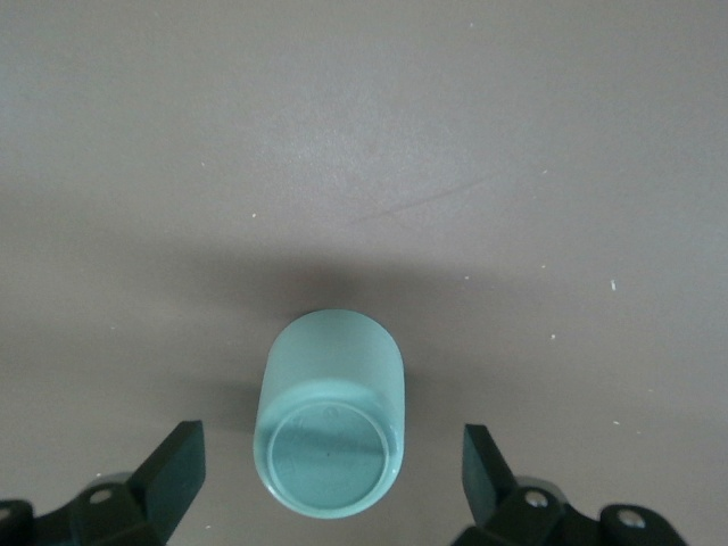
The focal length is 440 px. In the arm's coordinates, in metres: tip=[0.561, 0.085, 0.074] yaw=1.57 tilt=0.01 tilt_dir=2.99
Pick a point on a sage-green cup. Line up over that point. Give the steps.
Sage-green cup: pixel (329, 427)
Spot straight below the gripper: (337, 434)
Offset right in the picture ≈ -0.003 m
Offset up in the picture ≈ 0.004 m
Picture right, in the arm's axes = (cos(yaw), sin(yaw)) = (cos(1.57), sin(1.57)) = (0.001, 1.000)
Picture up, in the arm's axes = (-sin(yaw), cos(yaw)) = (-1.000, 0.001)
Move = offset right × picture right + offset up × picture up = -0.003 × (0.001, 1.000) + 0.004 × (-1.000, 0.001) = (-0.004, -0.003) m
New position = tip + move = (0.561, 0.085) + (-0.004, -0.003) = (0.557, 0.082) m
Distance to move = √((-0.004)² + (-0.003)²) = 0.005 m
Already lined up (within 0.02 m)? 0.005 < 0.02, so yes
